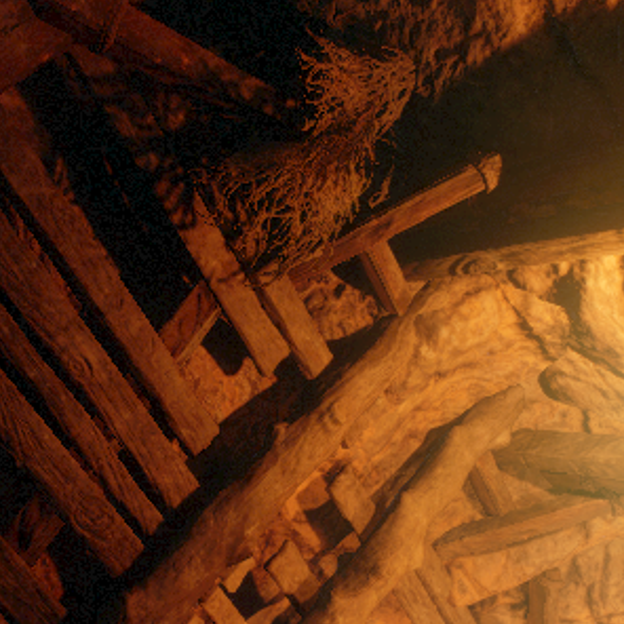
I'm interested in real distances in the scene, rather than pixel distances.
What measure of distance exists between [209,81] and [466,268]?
6.45 ft

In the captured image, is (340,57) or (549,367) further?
(549,367)

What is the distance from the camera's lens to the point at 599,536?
18.0 ft

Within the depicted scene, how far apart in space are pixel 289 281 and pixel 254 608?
2.34m

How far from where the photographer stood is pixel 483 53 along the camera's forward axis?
13.9 feet

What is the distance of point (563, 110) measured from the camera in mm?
4109

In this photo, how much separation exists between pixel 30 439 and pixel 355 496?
2.42 metres

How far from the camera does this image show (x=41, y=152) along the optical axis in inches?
144

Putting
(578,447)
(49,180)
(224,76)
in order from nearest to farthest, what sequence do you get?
(49,180) → (224,76) → (578,447)

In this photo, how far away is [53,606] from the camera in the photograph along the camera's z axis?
3.10 m

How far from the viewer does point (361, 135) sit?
158 inches

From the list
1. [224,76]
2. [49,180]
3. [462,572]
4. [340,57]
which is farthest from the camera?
[462,572]

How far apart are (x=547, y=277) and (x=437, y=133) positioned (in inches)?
44.8

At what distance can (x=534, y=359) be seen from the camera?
5223 millimetres

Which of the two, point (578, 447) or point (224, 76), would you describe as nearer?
point (224, 76)

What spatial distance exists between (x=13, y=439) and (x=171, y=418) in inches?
36.0

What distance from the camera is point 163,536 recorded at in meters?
3.60

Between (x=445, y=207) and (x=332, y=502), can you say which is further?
(x=332, y=502)

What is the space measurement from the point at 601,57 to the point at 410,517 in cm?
282

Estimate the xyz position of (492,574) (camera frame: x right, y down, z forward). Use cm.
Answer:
(140, 212, 549)

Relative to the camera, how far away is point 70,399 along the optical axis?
329cm

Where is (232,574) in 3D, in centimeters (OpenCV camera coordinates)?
(-48, 161, 391)

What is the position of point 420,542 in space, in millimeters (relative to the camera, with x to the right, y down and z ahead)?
(719, 1591, 4635)
